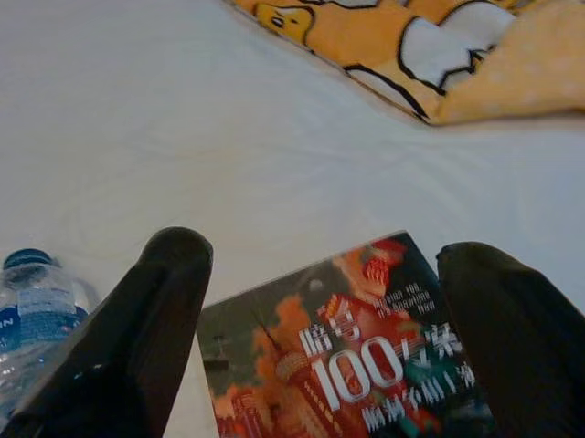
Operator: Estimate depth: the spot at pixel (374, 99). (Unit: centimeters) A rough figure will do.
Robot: 34 centimeters
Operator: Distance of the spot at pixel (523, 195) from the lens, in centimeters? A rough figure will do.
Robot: 26 centimeters
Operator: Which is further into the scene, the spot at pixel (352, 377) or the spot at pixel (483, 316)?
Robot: The spot at pixel (352, 377)
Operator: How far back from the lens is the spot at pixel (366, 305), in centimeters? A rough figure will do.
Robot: 21 centimeters
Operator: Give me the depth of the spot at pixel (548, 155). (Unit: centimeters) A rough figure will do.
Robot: 27 centimeters
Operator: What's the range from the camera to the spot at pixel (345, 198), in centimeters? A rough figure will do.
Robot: 28 centimeters
